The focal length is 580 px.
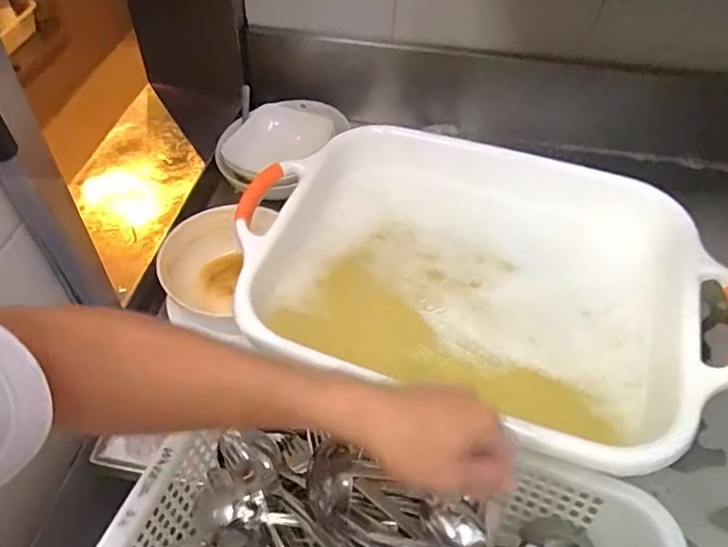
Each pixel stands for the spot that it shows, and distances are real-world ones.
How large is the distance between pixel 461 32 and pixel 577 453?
0.667 m

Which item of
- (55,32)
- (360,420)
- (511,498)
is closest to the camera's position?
(360,420)

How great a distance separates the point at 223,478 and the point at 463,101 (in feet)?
2.345

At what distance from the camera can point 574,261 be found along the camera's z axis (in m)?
0.646

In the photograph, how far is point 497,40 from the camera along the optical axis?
899mm

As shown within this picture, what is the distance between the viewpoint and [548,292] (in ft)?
2.106

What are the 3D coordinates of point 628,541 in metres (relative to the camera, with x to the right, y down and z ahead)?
(0.226, 0.230, 0.510)

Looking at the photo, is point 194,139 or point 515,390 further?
point 194,139

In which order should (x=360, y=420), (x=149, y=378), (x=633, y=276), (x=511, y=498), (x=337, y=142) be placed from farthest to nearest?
(x=337, y=142)
(x=633, y=276)
(x=511, y=498)
(x=360, y=420)
(x=149, y=378)

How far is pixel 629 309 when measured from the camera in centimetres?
60.7

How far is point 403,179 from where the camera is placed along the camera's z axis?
714mm

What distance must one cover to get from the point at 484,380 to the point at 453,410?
0.622ft

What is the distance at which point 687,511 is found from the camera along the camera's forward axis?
0.620 m

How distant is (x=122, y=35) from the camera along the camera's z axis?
2.229 metres

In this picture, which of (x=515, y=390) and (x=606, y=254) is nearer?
(x=515, y=390)

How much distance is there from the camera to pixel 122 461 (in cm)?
61.9

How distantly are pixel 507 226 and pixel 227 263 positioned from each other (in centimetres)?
36.7

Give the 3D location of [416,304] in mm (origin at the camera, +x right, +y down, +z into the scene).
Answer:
(57, 33, 633)

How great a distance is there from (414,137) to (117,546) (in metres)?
0.528

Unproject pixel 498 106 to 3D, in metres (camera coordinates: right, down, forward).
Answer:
(0.222, -0.278, 0.976)

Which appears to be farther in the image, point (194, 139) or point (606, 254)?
point (194, 139)

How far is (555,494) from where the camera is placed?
0.525m

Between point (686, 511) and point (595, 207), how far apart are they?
331 millimetres
